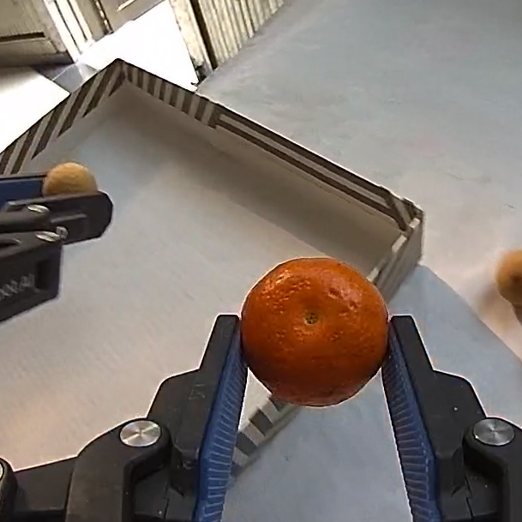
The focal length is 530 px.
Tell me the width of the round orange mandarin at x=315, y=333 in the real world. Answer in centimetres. The round orange mandarin at x=315, y=333: about 3.1 cm.
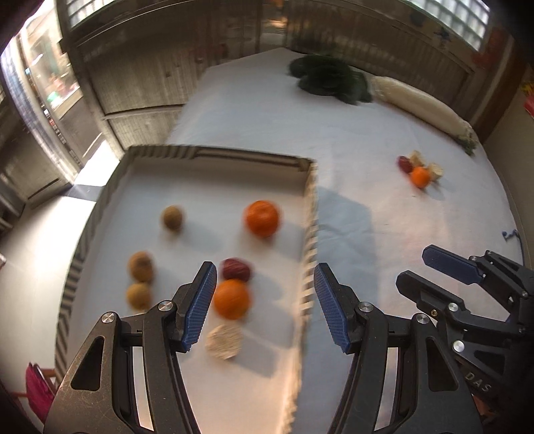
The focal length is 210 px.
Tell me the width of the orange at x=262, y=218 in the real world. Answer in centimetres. The orange at x=262, y=218: about 3.4 cm.
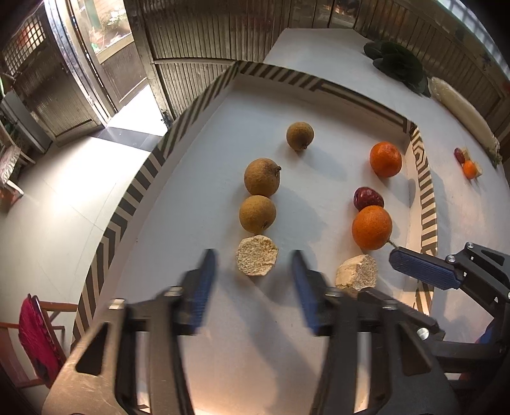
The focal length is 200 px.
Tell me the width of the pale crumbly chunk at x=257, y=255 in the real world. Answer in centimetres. The pale crumbly chunk at x=257, y=255: about 2.5 cm.
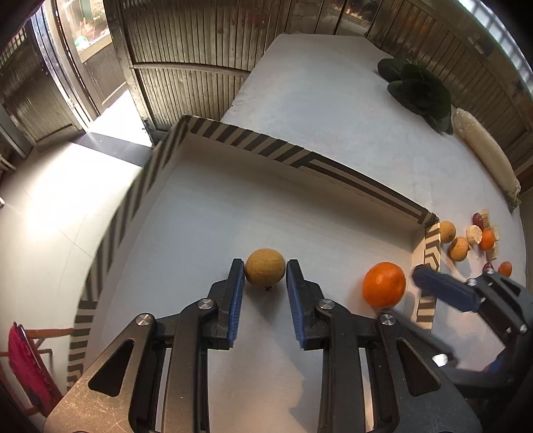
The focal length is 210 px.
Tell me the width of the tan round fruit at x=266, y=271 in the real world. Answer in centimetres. The tan round fruit at x=266, y=271: about 2.4 cm.
